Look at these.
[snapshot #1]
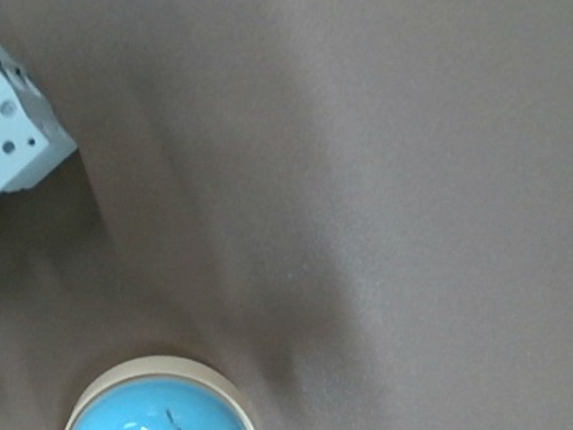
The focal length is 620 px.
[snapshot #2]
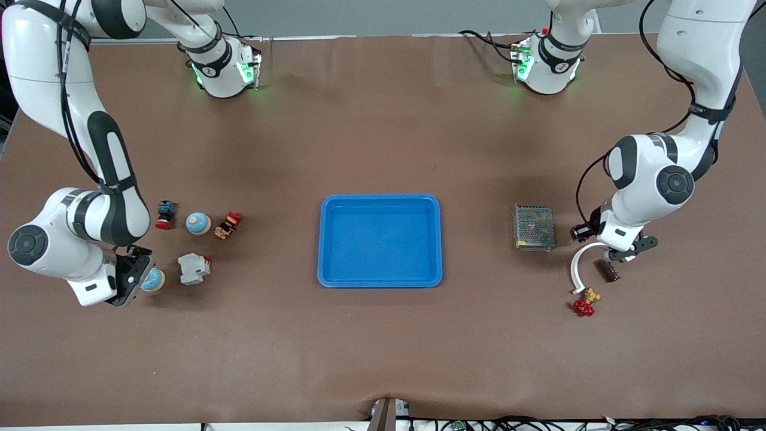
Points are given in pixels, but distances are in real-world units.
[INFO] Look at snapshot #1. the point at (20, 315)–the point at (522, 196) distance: 160 millimeters
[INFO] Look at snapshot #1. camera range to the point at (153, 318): 191 millimeters
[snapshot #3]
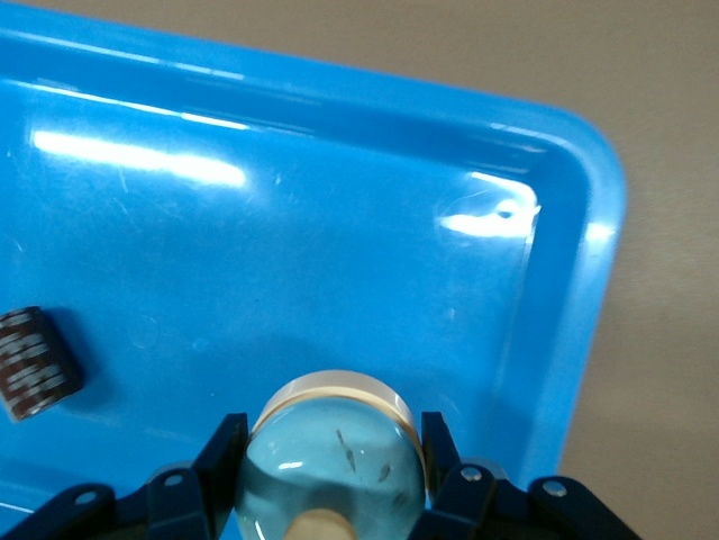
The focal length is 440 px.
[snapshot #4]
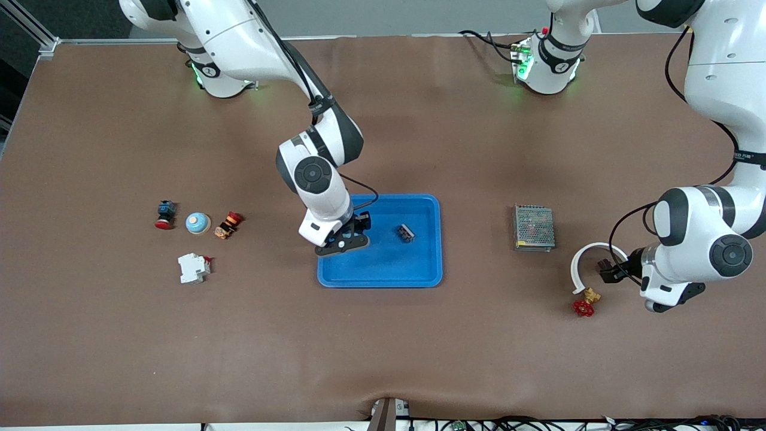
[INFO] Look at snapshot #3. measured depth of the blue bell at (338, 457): 119 millimeters
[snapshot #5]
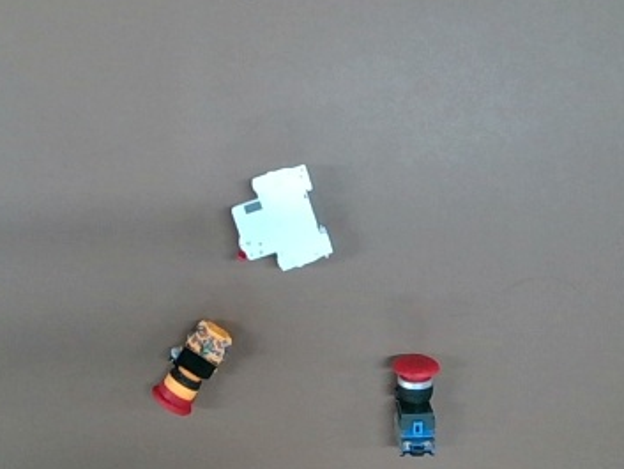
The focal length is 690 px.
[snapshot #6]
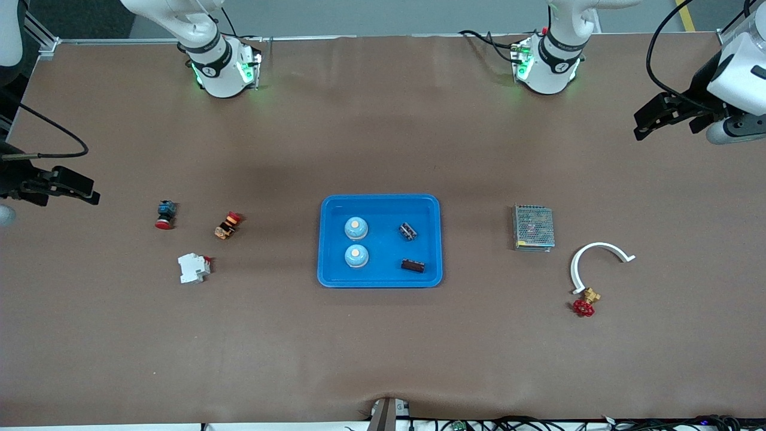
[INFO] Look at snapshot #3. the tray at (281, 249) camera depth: 206 millimeters
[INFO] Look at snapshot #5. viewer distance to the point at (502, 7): 550 millimeters
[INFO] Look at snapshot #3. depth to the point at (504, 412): 192 millimeters
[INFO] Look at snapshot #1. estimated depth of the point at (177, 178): 188 millimeters
